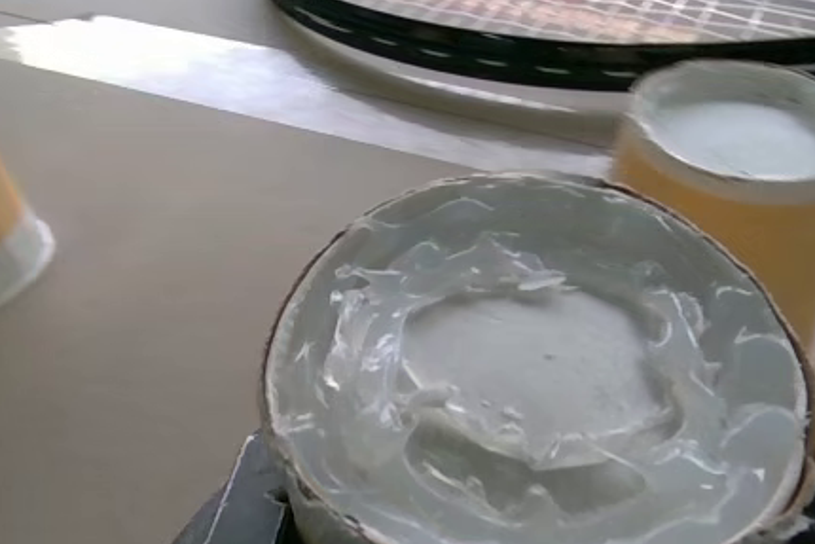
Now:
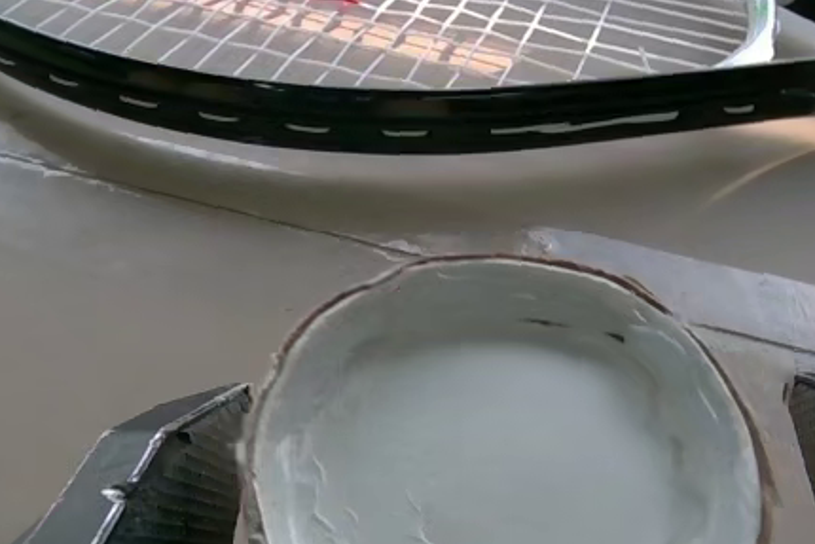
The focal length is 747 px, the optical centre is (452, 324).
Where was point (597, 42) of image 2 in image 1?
[761, 21]
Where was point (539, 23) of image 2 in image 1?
[714, 9]
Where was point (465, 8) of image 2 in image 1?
out of view
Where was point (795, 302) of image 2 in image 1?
out of view
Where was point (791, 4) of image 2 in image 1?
out of view
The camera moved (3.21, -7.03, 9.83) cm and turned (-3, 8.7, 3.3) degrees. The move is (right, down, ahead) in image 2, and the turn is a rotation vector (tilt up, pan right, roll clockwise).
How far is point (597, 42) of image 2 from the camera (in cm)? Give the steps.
In image 1: (761, 21)
Lens distortion: small
With the camera's turn undone = (761, 21) rotated by (3, -8.7, -3.3) degrees = (622, -24)
Parallax in y = -24 - 42 = -66 px
Pixels from centre = -24 - 324 = -348 px
Depth = (focal length * move down - pixels from centre * move ahead) / parallax = (747 * (-7.03) - (-348) * 9.83) / (-66) = (-5251.41 - (-3420.84)) / (-66) = -1830.57 / (-66) = 27.7 cm
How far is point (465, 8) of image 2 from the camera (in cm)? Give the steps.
In image 1: out of view, so can't triangulate
Depth by eye: about 28.5 cm
